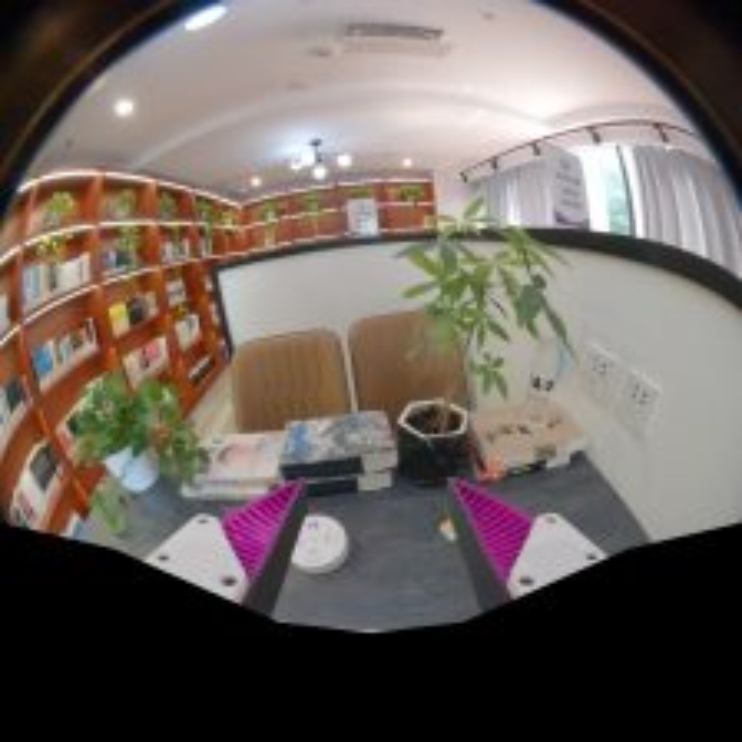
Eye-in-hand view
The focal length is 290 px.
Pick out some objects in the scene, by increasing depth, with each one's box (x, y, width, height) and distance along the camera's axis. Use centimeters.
1. white round device: [292, 517, 56, 56], 36.5 cm
2. white wall socket: [583, 344, 36, 63], 40.8 cm
3. white sign: [543, 142, 47, 87], 44.1 cm
4. clear plastic bottle: [523, 338, 37, 93], 46.0 cm
5. book: [282, 411, 116, 69], 50.0 cm
6. brown leather chair: [232, 331, 119, 103], 97.6 cm
7. brown leather chair: [348, 311, 122, 120], 105.6 cm
8. white sign: [348, 199, 30, 36], 135.7 cm
9. potted green plant: [159, 192, 20, 27], 191.2 cm
10. potted green plant: [301, 195, 24, 40], 407.3 cm

